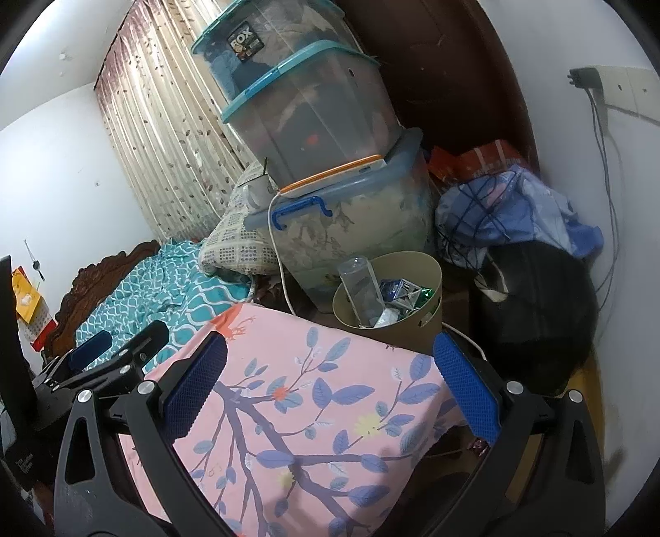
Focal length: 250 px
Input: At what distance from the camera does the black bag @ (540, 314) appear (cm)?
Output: 45.0 centimeters
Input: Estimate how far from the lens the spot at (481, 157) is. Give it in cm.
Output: 88.9 centimeters
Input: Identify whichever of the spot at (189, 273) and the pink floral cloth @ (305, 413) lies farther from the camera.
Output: the spot at (189, 273)
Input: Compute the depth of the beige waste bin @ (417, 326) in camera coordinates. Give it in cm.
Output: 38.9 centimeters
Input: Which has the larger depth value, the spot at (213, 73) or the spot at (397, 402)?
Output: the spot at (213, 73)
